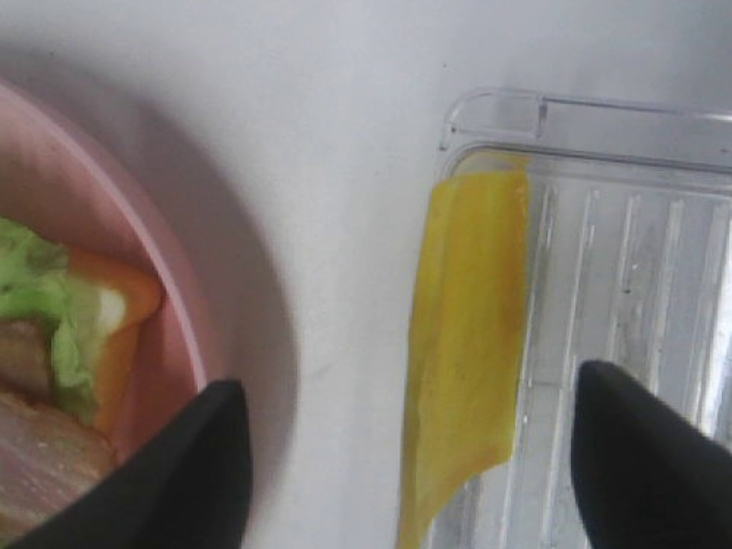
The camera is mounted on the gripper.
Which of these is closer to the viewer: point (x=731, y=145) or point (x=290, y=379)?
Point (x=731, y=145)
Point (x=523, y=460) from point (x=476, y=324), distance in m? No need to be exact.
0.06 meters
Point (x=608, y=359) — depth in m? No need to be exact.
0.20 meters
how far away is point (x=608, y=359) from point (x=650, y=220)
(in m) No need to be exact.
0.04 meters
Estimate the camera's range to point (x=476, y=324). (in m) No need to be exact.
0.17 meters
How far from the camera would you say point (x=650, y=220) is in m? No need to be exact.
0.19 meters
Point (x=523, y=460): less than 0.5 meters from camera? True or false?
True
